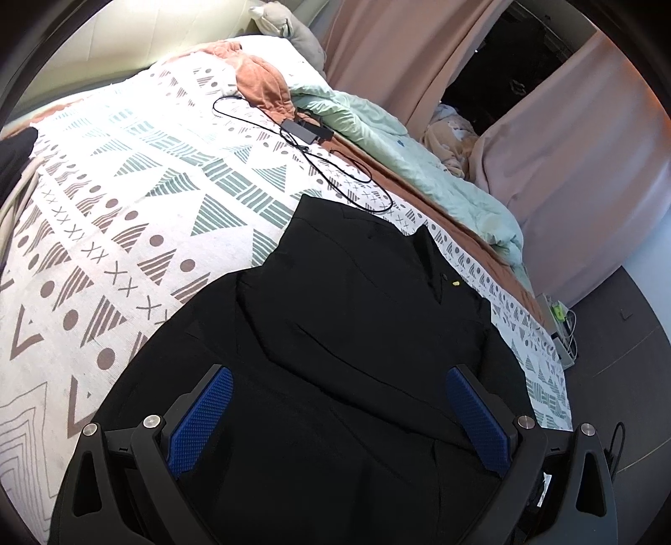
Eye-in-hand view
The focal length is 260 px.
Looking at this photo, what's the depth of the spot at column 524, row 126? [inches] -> 33.6 inches
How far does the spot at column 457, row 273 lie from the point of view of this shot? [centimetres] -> 52.0 centimetres
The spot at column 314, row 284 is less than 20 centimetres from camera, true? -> no
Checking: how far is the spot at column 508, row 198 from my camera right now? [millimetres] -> 1125 millimetres
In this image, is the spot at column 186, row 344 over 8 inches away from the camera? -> no
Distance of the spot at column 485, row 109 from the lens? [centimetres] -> 116.0 centimetres
